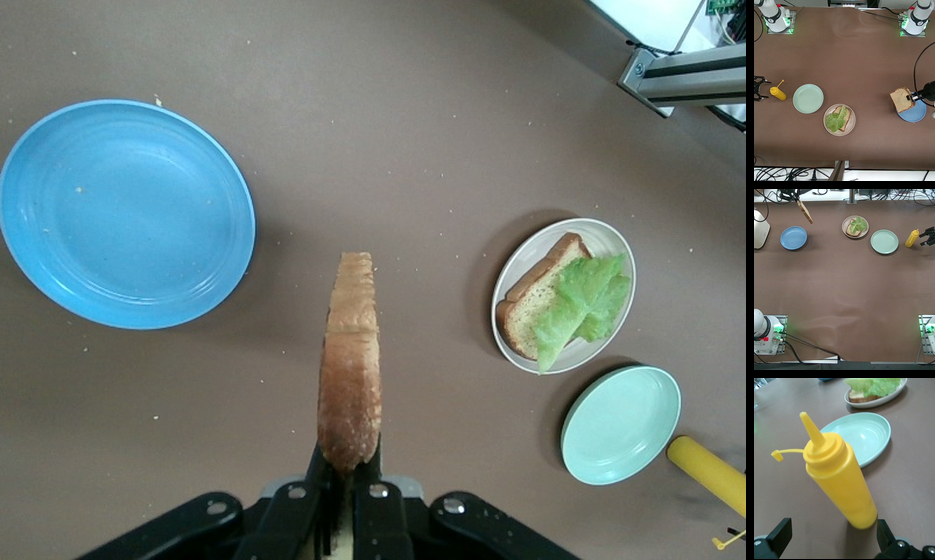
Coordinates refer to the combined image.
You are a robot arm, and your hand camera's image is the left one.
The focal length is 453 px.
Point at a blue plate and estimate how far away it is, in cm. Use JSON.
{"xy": [126, 213], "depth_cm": 39.3}
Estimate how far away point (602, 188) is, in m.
0.525
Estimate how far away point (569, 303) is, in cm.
51.2
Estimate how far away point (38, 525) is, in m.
0.474
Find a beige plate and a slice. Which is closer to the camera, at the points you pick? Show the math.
Beige plate: pixel (550, 240), depth ≈ 52.0 cm
Slice: pixel (348, 365), depth ≈ 14.1 cm
Comparison: 14.1 < 52.0
Closer to the camera: slice
